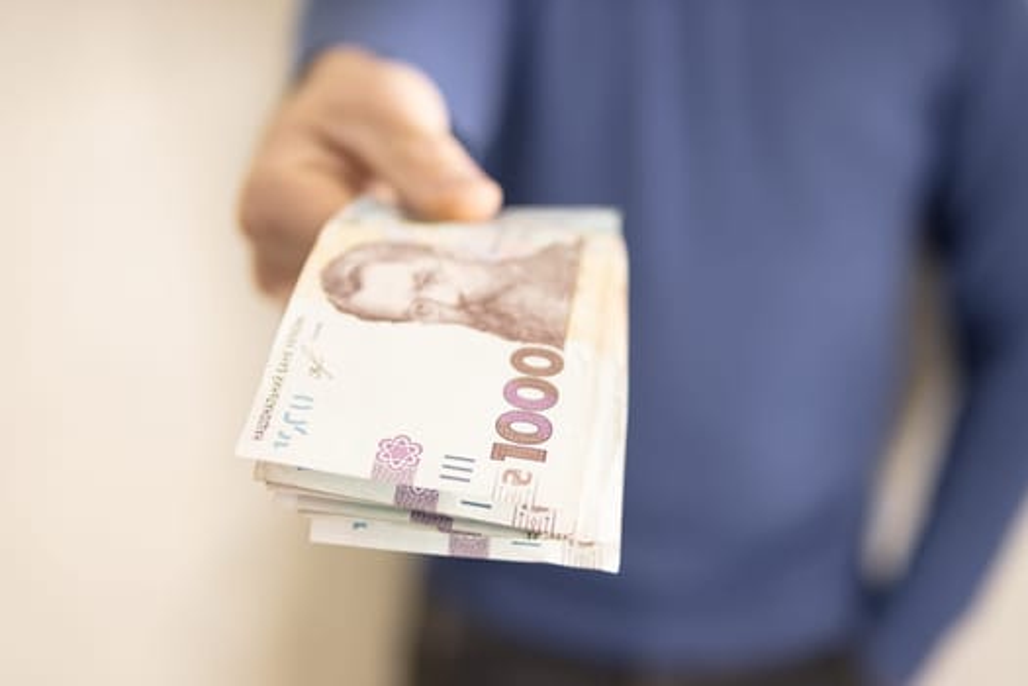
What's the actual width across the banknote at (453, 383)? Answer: 8 centimeters
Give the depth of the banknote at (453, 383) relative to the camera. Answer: 32 centimeters
